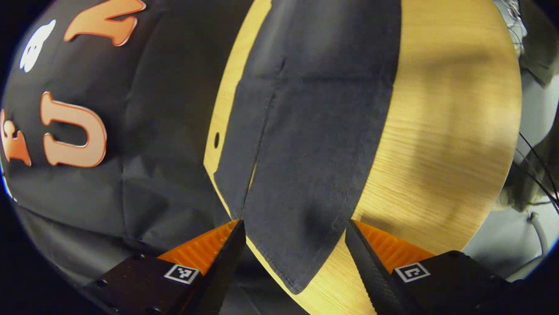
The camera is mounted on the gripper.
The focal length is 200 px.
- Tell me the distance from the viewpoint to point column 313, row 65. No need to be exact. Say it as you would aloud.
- twenty-five centimetres
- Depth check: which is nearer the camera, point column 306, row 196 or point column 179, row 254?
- point column 179, row 254
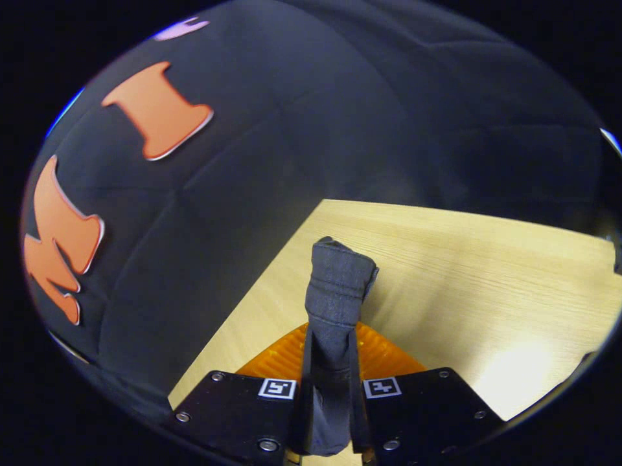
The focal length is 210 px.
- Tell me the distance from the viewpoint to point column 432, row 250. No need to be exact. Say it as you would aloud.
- twenty-four centimetres
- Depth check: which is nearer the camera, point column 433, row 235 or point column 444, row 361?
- point column 444, row 361
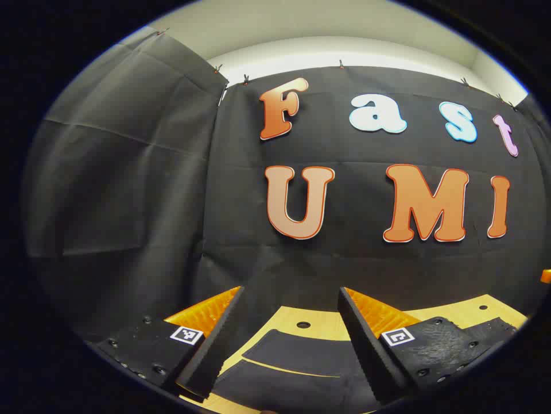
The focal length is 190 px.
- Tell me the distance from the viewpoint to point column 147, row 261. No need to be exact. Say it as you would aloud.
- fifty-five centimetres
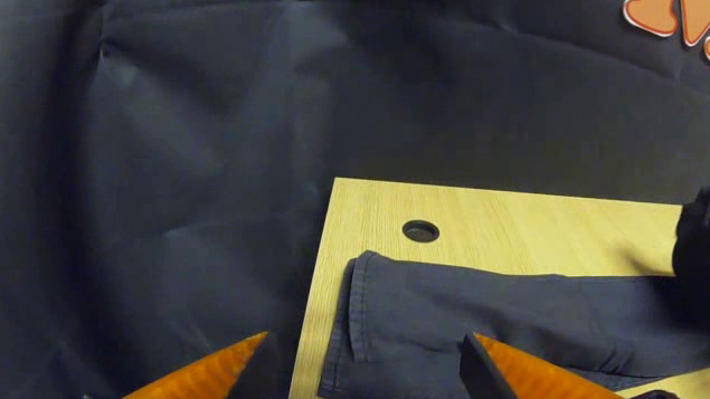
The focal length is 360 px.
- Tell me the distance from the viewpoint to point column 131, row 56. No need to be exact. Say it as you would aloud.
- forty-one centimetres
